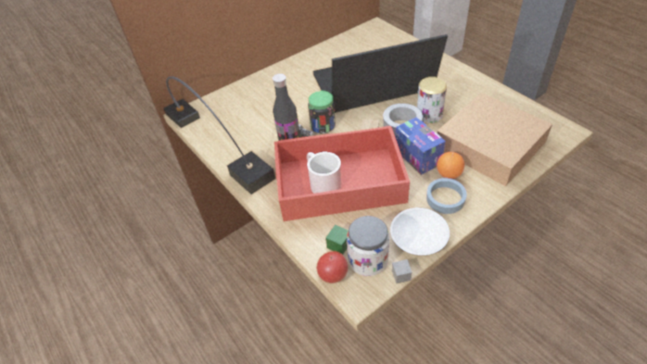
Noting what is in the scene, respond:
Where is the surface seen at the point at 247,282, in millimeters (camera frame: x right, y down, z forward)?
(-276, 369, 1753)

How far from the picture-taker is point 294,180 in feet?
3.913

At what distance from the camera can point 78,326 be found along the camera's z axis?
1.687m

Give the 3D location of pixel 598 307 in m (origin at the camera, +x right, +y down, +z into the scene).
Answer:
(0.949, 0.435, 1.565)

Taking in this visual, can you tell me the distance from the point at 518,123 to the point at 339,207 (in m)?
0.519

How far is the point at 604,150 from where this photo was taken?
6.799 ft

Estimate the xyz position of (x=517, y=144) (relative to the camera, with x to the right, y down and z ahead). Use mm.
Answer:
(480, -92, 1133)

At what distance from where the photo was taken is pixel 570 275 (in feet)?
5.440

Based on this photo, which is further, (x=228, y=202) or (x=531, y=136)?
(x=228, y=202)

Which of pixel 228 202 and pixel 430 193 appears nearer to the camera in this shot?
pixel 430 193

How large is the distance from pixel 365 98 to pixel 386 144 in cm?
19.0

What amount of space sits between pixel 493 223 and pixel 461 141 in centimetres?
81.1

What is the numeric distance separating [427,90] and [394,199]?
33.3 cm

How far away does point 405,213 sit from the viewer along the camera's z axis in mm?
1069

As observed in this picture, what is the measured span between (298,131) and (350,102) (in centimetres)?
21.8

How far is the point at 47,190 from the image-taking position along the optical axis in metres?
2.158

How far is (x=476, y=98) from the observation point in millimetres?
1268

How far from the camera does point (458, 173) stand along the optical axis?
44.28 inches

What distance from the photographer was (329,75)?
1.480 meters

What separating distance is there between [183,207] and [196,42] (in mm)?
875
